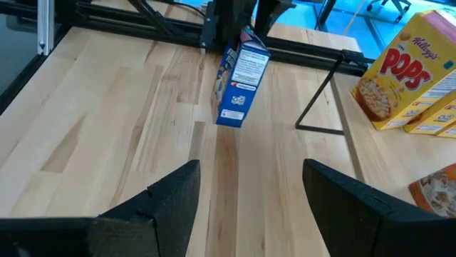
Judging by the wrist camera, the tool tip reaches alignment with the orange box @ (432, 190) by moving down.
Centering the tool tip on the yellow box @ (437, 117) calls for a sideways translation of 24.0 centimeters to the right.
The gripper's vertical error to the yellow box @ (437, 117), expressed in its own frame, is 3.0 centimeters down.
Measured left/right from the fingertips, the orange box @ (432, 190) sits 19.3 centimeters to the right.
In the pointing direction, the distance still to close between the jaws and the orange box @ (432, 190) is 10.0 centimeters.
